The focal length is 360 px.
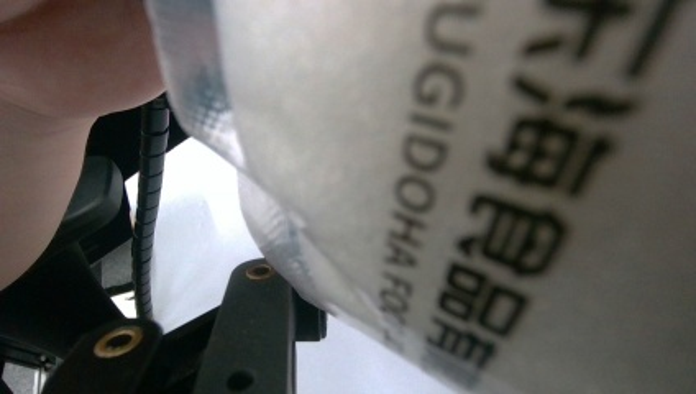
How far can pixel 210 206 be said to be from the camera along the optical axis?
340mm

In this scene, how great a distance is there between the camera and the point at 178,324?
0.27 meters

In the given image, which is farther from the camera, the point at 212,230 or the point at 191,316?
the point at 212,230

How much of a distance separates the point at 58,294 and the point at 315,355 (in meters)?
0.23

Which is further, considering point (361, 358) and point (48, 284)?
point (48, 284)

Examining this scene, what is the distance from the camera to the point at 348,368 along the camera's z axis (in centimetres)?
20.6

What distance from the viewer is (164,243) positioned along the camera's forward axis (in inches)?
13.04

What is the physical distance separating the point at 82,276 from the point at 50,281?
0.02 meters

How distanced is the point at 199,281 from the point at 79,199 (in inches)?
4.11

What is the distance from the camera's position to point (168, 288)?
29.7 centimetres

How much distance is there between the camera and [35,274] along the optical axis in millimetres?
270

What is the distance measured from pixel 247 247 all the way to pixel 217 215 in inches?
2.26

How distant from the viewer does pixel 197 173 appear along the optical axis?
379mm

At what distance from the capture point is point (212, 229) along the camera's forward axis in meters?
0.32

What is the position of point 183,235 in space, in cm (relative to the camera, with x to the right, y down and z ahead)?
(-15.2, 3.6, 32.9)

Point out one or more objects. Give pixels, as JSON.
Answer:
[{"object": "packet", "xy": [493, 164]}]

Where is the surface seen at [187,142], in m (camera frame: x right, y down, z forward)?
(-0.189, -0.065, 0.422)

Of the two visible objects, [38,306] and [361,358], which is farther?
[38,306]
